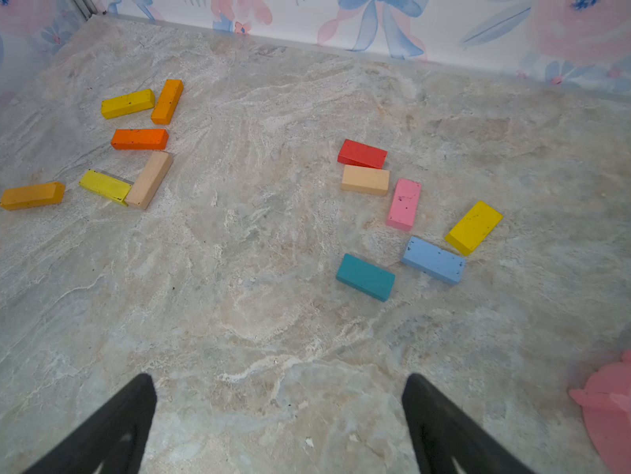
Q1. Is it the case that point x=30, y=19 is closer to the camera than point x=146, y=212? True or false?
A1. False

Q2. From where this photo was taken, how far away is point x=440, y=316?
A2. In camera coordinates, point x=440, y=316 has a depth of 0.313 metres.

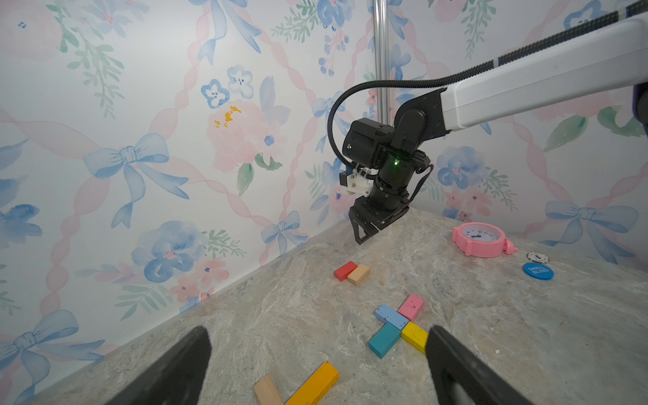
Q3. Is it the case that point x=568, y=366 is closer to the camera than point x=84, y=314? True or false?
A3. True

Q4. From where this photo was taken, how far away is point x=98, y=244?
A4. In camera coordinates, point x=98, y=244 has a depth of 0.474 metres.

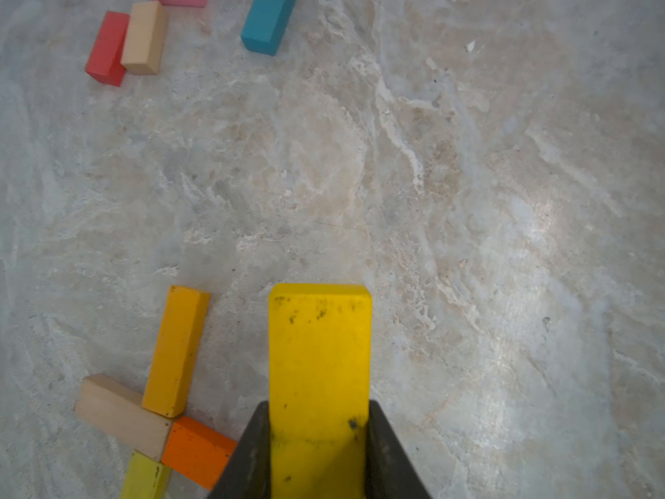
Q5. From where this photo was taken, how far away is point x=138, y=400?
A5. In camera coordinates, point x=138, y=400 has a depth of 0.210 metres.

